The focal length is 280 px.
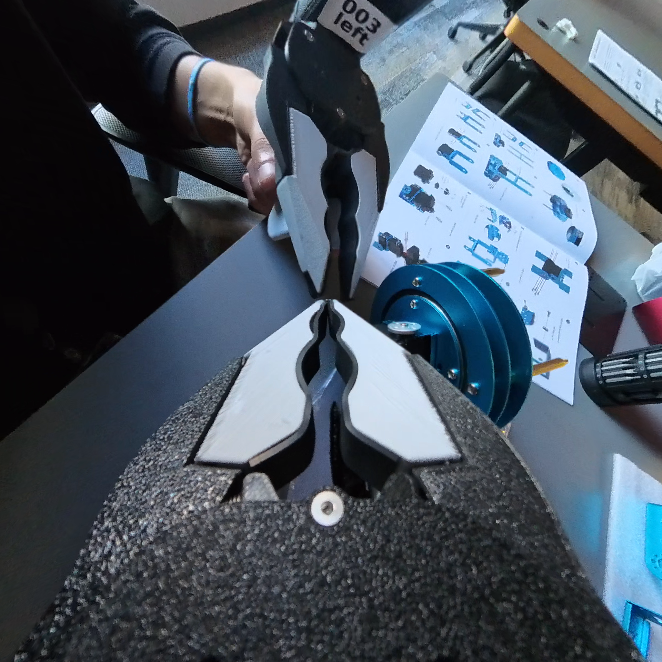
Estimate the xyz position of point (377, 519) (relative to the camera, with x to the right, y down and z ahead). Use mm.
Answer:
(8, 34, 50)

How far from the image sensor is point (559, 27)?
66.7cm

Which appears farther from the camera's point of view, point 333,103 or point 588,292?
point 588,292

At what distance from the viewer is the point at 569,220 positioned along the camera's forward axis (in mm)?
383

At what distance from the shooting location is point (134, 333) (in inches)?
7.87

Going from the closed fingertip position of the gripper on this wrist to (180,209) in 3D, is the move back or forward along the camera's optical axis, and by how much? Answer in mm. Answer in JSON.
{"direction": "forward", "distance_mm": 248}

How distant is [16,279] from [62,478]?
15.5 cm

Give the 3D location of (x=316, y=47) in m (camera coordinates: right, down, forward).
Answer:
(-0.009, -0.166, 0.162)

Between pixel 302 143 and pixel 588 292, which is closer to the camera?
pixel 302 143

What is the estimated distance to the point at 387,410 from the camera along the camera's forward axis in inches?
2.97

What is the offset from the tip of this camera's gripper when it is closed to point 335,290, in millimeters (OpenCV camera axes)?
(5, -23, 108)

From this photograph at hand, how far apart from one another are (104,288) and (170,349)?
0.467 ft

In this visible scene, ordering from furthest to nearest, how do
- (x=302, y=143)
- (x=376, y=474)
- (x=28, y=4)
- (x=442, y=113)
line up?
(x=442, y=113) → (x=28, y=4) → (x=302, y=143) → (x=376, y=474)

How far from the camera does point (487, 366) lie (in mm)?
139

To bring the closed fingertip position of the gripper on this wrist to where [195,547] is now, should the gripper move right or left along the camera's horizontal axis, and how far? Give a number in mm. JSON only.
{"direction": "left", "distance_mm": 22}

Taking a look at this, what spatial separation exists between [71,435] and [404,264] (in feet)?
0.985

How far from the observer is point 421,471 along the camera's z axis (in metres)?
0.062

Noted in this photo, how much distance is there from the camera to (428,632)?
0.038 m

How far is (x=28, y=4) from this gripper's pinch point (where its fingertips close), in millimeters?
322

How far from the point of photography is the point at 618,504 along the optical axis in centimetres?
26.8

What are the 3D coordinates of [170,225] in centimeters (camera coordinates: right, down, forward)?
(-22.0, -14.5, 38.1)

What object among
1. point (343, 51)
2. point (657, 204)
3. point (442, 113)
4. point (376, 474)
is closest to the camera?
point (376, 474)

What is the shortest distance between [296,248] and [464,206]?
0.284 meters

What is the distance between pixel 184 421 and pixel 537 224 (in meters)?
0.467

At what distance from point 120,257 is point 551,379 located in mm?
473

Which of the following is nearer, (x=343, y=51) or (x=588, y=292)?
(x=343, y=51)

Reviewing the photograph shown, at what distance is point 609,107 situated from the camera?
2.069ft
